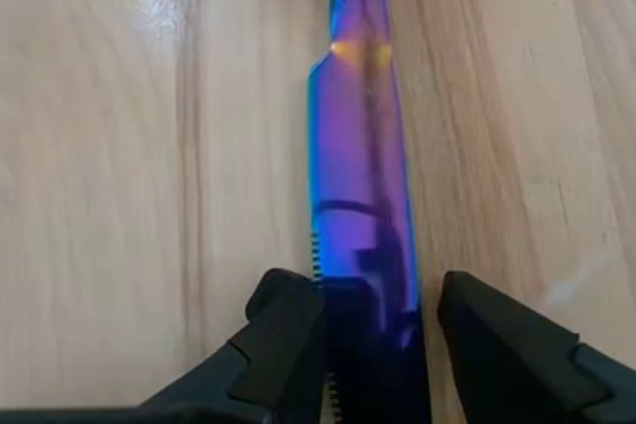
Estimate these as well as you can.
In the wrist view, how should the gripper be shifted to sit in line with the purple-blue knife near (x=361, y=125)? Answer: Left 0.2 in and up 1.4 in
